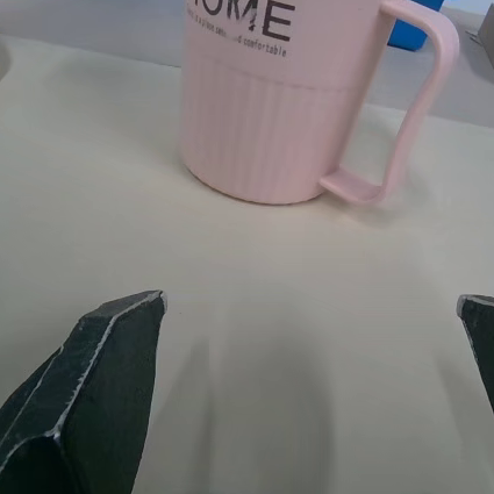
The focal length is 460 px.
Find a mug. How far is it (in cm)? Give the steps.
Pixel: (278, 88)
Edge pixels: (183, 91), (438, 91)
Apparent size = 438 - 183 = 255 px
Actual size ≈ 9.5 cm
Distance from the camera = focal length * actual size / apparent size = 460 * 9.5 / 255 = 17.1 cm
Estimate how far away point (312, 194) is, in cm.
19.8
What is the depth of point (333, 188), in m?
0.192
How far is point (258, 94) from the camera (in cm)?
16.0
